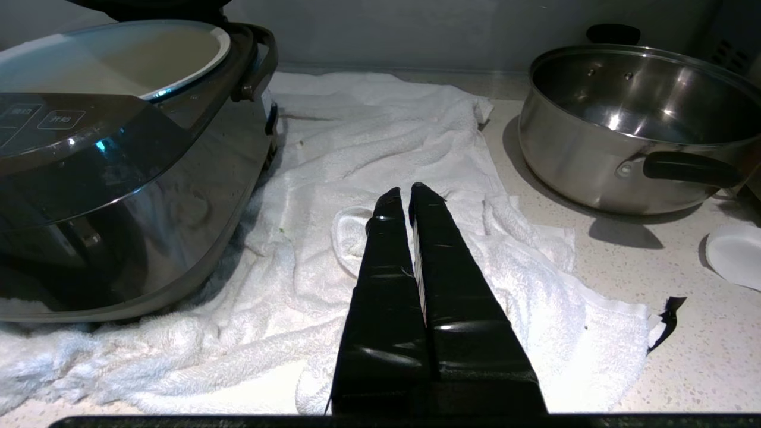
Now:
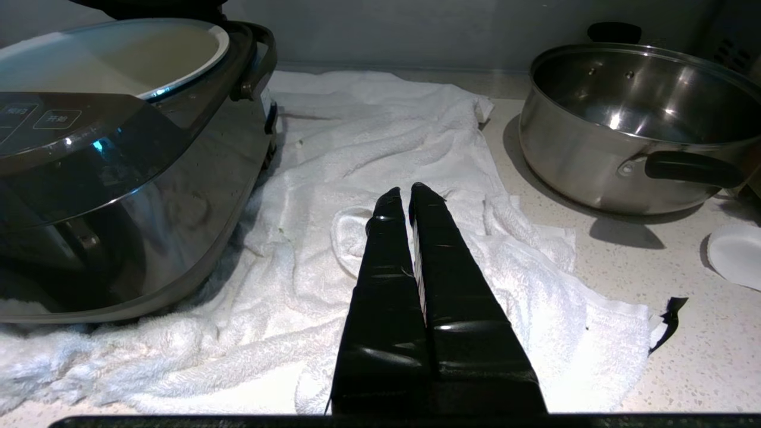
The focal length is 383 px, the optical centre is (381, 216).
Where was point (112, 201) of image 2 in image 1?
[114, 200]
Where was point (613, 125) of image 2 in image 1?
[612, 125]
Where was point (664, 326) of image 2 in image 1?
[663, 325]
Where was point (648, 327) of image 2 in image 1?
[647, 326]
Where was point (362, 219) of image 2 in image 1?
[363, 219]
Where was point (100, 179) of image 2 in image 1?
[103, 178]
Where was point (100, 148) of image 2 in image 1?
[102, 148]
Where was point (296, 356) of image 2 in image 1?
[296, 355]
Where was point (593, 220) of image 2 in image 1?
[592, 220]
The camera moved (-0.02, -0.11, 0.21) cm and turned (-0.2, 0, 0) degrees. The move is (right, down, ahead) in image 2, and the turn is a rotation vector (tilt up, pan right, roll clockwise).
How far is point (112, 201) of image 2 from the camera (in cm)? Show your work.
In image 1: (114, 200)
Lens distortion: small
With the camera's turn undone = (114, 200) rotated by (0.2, 0, 0) degrees = (114, 199)
Shift in x = 114 - 112 = 2 px, too small to triangulate
Depth by eye: about 21.9 cm
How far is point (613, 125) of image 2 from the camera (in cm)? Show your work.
In image 1: (612, 125)
Lens distortion: small
With the camera's turn undone = (612, 125) rotated by (0.2, 0, 0) degrees = (612, 124)
Shift in x = 612 - 613 = -1 px, too small to triangulate
Depth by eye: about 48.5 cm
